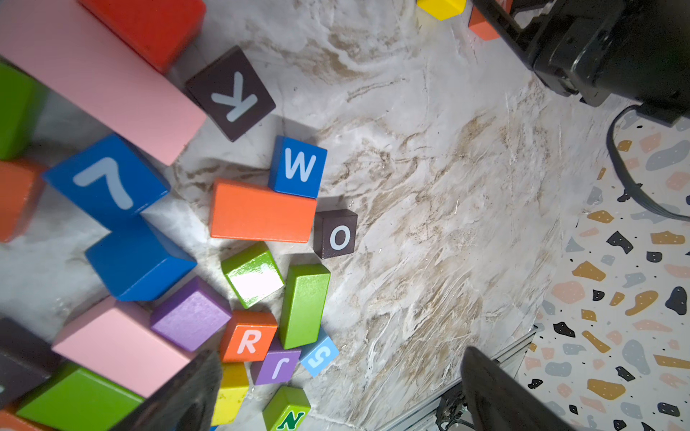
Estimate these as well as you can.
the cube at x=250, y=268 distance (gripper tips) (inches) = 3.2
L/R of the long green block at x=307, y=277 w.r.t. gripper = left
the long green block at x=307, y=277 forward offset from fingertips along the approach axis (inches) = 3.0
